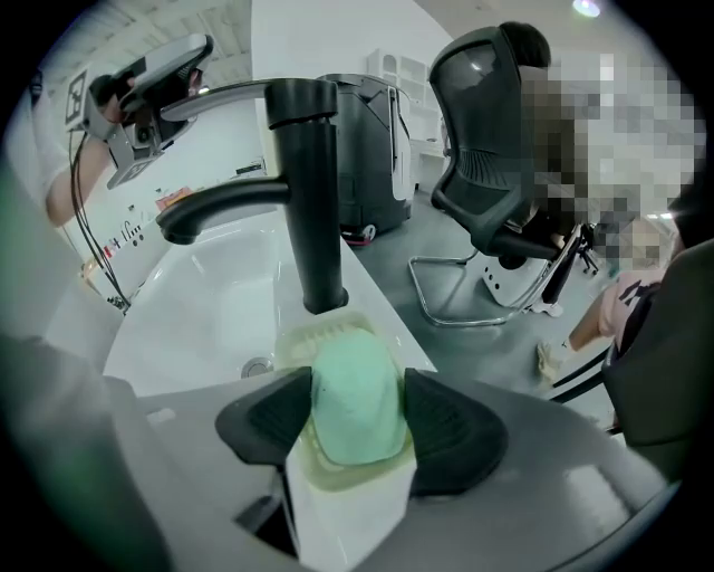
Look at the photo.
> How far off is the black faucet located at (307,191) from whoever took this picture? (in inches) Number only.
3.6
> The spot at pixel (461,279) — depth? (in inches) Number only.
36.8
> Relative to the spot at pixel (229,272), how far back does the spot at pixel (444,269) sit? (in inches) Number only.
26.0
